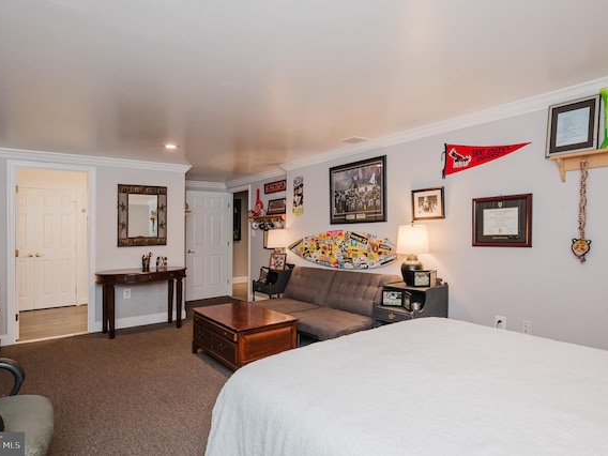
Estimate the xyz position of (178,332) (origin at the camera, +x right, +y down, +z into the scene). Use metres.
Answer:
(-1.63, 1.35, 4.80)

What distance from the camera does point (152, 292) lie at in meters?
5.27

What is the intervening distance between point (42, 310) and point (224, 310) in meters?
3.98

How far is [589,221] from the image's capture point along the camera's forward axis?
2631mm

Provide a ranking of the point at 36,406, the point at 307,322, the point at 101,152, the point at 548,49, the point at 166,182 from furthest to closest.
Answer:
the point at 166,182 > the point at 101,152 > the point at 307,322 > the point at 548,49 > the point at 36,406

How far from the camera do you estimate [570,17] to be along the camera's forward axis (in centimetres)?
179

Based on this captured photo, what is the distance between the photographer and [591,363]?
64.8 inches

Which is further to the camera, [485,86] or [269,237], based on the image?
[269,237]

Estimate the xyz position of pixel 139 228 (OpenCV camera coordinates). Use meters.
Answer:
(-2.31, 0.01, 5.17)

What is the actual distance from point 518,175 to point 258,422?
2730mm

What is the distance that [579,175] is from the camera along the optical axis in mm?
2687

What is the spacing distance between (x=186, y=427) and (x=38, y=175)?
5347 millimetres

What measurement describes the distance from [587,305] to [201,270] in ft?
18.7

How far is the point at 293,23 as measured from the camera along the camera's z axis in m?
1.79

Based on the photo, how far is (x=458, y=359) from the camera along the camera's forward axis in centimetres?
168

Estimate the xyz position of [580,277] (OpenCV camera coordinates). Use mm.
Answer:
(1928, 347, 2665)

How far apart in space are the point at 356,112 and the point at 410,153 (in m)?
0.94

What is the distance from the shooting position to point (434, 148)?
11.8 feet

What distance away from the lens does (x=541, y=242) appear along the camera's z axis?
2.86 metres

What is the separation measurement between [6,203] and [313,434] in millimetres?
4759

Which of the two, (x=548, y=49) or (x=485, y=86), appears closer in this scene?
(x=548, y=49)

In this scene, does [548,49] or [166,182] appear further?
[166,182]

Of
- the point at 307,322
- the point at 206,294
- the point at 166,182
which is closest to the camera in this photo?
the point at 307,322
